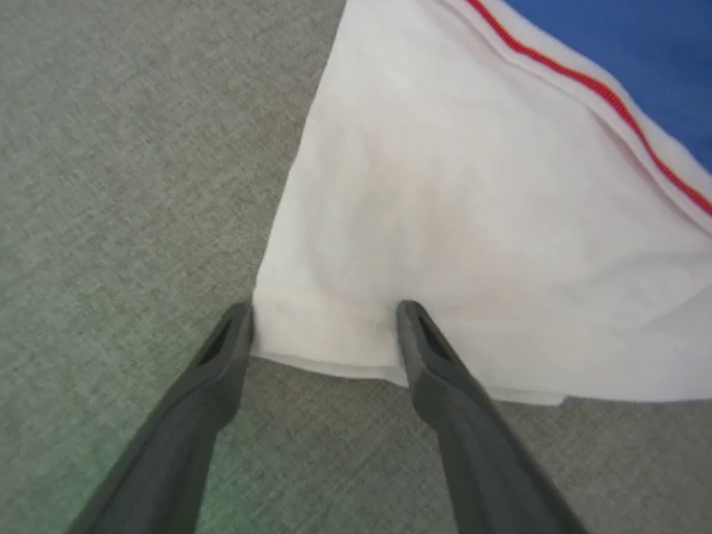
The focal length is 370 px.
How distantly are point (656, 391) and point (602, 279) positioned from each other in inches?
1.34

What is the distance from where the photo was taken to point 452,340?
4.11 inches

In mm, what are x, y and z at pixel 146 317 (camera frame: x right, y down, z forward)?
(-55, 14, 96)

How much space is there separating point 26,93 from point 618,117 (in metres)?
0.192

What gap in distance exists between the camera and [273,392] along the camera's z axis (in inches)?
3.73

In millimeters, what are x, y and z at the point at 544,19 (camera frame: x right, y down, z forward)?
(62, -82, 122)

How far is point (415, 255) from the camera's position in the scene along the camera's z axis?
10.8cm

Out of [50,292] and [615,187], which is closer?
[50,292]

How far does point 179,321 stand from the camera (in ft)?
0.316

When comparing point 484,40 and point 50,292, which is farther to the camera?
point 484,40

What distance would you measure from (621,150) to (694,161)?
0.76 inches

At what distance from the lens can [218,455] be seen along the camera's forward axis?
89 millimetres

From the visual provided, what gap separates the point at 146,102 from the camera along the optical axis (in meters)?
0.116

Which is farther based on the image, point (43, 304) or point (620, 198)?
point (620, 198)

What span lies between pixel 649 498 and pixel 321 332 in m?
0.103

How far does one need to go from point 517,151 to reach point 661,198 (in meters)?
0.046

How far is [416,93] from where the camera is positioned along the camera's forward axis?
12.0 centimetres

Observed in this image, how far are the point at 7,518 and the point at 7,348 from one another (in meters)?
0.040

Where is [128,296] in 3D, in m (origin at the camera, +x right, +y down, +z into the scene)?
(-0.061, 0.008, 0.097)

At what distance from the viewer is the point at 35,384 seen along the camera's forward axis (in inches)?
3.48

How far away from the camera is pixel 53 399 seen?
8.8 cm
